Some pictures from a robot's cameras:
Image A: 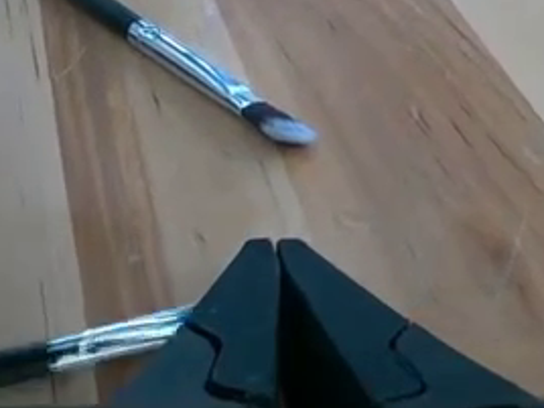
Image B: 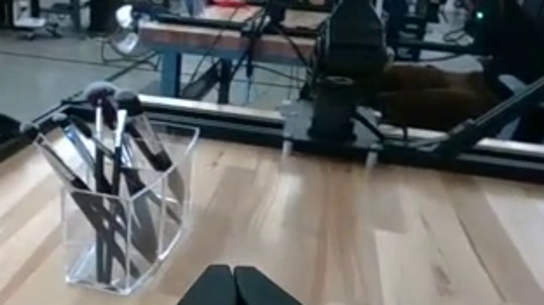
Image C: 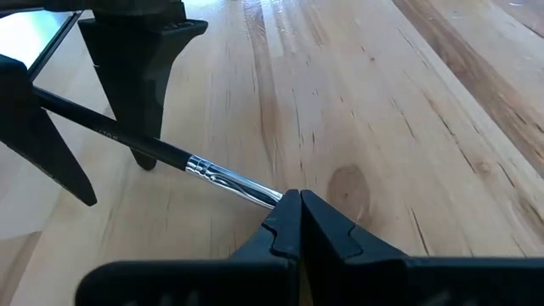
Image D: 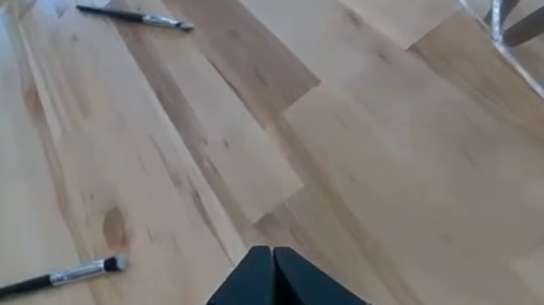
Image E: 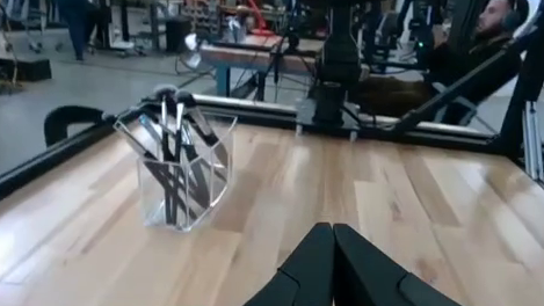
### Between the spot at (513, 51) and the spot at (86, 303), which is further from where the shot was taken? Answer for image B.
Comparing the spot at (513, 51) and the spot at (86, 303), the more distant object is the spot at (513, 51).

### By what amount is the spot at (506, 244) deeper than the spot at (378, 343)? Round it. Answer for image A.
The spot at (506, 244) is farther from the camera than the spot at (378, 343) by 5cm.

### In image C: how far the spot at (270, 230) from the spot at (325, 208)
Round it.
The Euclidean distance from the spot at (270, 230) to the spot at (325, 208) measures 2cm.

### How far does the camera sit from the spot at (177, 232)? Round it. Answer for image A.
The spot at (177, 232) lies at roughly 14cm from the camera.

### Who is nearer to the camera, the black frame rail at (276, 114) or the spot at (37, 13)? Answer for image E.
From the camera's viewpoint, the closer of the black frame rail at (276, 114) and the spot at (37, 13) is the black frame rail at (276, 114).

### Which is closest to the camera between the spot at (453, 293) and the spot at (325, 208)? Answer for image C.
When the spot at (453, 293) and the spot at (325, 208) are compared by distance to the camera, the closer is the spot at (453, 293).

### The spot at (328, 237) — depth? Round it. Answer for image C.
The spot at (328, 237) has a depth from the camera of 7cm.

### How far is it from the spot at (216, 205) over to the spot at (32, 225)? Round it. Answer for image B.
Straight-line distance, the spot at (216, 205) to the spot at (32, 225): 18cm.

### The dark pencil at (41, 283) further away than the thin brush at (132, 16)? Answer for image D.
no

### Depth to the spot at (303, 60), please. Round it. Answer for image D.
From the lens, the spot at (303, 60) is about 29cm away.

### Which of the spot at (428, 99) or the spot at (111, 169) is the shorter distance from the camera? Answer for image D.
Of the spot at (428, 99) and the spot at (111, 169), the camera is closer to the spot at (428, 99).

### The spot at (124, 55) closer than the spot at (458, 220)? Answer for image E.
no

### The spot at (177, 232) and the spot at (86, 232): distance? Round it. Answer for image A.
Measured point to point, the spot at (177, 232) and the spot at (86, 232) are 2cm apart.

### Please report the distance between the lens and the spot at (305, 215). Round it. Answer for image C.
The distance between the camera and the spot at (305, 215) comes out to 9cm.

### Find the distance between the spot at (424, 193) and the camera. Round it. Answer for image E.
The z-distance from the camera to the spot at (424, 193) is 53cm.

